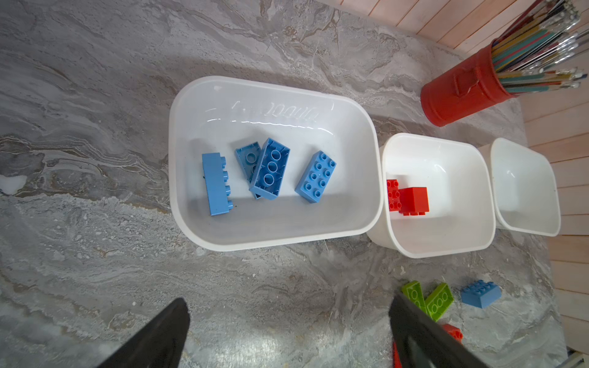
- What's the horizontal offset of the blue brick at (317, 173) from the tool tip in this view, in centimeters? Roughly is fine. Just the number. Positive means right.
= 4
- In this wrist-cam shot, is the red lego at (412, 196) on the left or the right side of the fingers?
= right
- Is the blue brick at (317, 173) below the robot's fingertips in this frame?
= no
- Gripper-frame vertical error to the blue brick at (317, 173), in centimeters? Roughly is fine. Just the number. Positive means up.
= -2
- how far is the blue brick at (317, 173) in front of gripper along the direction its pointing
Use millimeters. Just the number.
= 198
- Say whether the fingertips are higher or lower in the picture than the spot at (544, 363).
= higher
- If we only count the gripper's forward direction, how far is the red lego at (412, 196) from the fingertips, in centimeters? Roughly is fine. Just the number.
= 22
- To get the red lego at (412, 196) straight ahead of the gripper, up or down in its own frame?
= down
